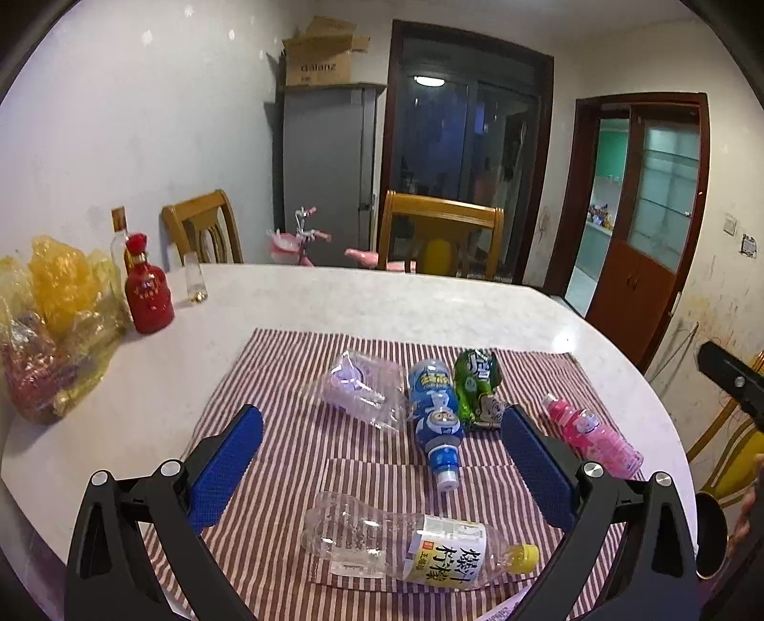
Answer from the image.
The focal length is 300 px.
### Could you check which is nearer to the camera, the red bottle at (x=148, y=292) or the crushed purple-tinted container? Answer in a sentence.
From the camera's viewpoint, the closer of the red bottle at (x=148, y=292) and the crushed purple-tinted container is the crushed purple-tinted container.

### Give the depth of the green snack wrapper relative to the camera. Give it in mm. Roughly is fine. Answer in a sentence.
The green snack wrapper appears at a camera distance of 355 mm.

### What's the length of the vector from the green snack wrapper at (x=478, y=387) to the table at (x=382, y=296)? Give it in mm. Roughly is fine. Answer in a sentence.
The segment joining the green snack wrapper and the table has a length of 353 mm.

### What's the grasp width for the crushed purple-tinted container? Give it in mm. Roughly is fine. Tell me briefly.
The width of the crushed purple-tinted container is 106 mm.

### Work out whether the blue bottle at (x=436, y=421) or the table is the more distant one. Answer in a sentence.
Of the blue bottle at (x=436, y=421) and the table, the one with the larger depth is the table.

